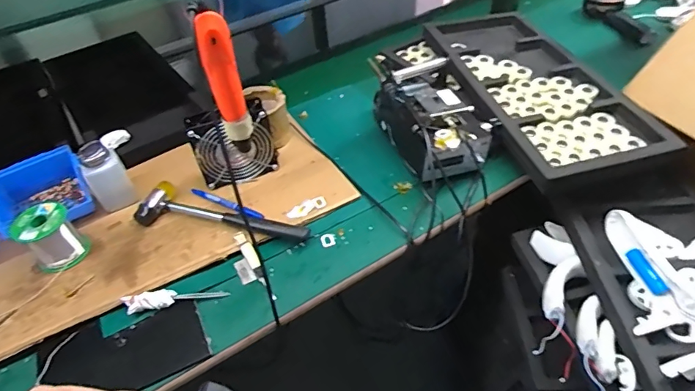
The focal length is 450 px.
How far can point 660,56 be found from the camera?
0.701m

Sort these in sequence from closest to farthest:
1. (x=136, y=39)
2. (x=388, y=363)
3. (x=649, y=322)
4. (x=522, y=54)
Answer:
(x=649, y=322), (x=522, y=54), (x=136, y=39), (x=388, y=363)

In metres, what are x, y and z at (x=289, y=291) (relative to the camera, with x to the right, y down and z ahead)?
(-0.076, 0.126, 0.598)

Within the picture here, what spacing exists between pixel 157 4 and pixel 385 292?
1.023 m

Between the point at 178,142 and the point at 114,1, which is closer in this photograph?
the point at 178,142

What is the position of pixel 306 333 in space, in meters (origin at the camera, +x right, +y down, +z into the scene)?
(-0.108, 0.359, 1.180)

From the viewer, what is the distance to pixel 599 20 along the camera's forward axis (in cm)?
99.5

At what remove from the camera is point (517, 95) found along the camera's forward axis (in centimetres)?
76.1

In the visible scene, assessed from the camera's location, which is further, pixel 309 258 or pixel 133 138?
pixel 133 138

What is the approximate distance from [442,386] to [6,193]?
99.8cm

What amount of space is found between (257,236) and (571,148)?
18.58 inches

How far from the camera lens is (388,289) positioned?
1.182m

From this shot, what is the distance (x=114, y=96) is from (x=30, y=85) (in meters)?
0.175

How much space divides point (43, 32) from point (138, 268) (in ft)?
3.154

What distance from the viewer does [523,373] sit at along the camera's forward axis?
29.17 inches

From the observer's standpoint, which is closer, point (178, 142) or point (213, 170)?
point (213, 170)

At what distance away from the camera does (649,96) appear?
71.1 cm

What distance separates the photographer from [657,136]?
65.9 centimetres

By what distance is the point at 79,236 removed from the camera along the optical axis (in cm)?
64.2

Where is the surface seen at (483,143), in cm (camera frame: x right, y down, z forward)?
(20.1, -7.7, 67.0)

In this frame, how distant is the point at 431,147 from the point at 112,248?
47.2cm

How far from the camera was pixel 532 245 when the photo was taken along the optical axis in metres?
0.720

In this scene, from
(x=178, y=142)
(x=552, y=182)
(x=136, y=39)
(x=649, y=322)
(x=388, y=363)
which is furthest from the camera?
(x=388, y=363)
